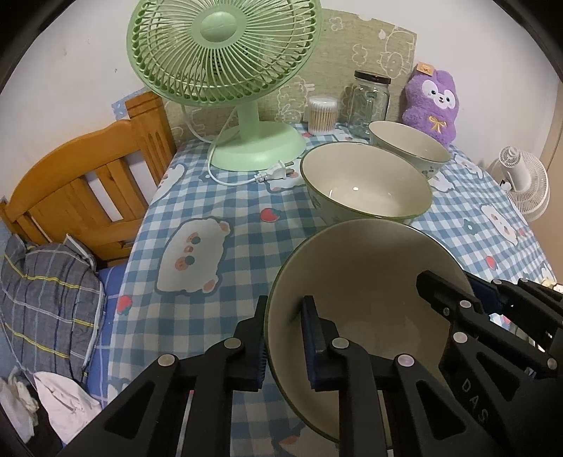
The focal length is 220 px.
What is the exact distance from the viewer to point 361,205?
21.3 centimetres

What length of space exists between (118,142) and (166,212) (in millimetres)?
287

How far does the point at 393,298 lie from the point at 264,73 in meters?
0.247

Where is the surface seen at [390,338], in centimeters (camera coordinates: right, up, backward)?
(7.5, -6.6, -13.1)

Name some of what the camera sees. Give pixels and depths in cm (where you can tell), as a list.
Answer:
- wooden headboard [88, 183]
- green desk fan [225, 70]: 16.1 cm
- smaller flowered bowl [408, 144]: 27.8 cm

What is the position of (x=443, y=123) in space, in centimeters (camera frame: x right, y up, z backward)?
(34.3, 26.3, -31.4)

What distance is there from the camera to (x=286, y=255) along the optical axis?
0.207 m

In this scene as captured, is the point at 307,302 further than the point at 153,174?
No

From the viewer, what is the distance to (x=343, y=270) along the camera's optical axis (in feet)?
0.440

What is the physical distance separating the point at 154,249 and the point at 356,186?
0.773 feet

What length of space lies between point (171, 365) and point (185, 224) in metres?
0.202

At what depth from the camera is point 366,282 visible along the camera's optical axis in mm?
139

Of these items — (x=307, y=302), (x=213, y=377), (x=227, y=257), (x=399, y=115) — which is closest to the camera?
(x=213, y=377)

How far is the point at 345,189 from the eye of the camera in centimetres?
21.9

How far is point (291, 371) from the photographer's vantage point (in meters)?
0.089

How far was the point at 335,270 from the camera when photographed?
0.432ft

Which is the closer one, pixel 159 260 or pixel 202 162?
pixel 159 260

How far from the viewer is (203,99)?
7.71 inches
